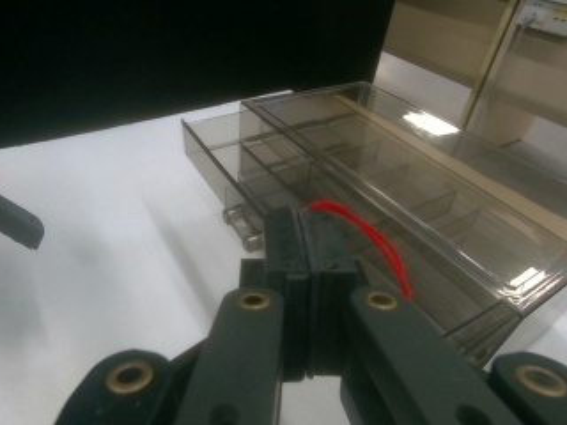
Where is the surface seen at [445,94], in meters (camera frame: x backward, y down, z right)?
(-1.895, -0.568, 0.779)

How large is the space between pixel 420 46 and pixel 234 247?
6.064ft

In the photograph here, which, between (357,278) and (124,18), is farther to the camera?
(124,18)

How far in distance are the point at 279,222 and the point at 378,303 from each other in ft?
0.135

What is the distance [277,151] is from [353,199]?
0.078 meters

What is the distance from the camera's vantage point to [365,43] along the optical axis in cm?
110.5

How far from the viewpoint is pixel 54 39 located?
0.677 m

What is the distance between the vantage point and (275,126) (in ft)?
0.916

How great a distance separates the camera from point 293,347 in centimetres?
8.2

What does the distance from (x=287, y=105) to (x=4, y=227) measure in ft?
0.728

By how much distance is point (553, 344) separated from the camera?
0.282 m

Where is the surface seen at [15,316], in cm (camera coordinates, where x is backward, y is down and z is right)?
(-25.5, 7.2, -18.6)

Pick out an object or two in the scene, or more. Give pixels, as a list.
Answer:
- smoky clear compartment box (419,177)
- thin red band (365,227)

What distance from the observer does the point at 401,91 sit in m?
2.068

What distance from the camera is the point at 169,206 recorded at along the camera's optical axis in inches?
14.15

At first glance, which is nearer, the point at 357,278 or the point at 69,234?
the point at 357,278

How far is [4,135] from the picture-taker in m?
0.707

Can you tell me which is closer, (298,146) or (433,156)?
(298,146)
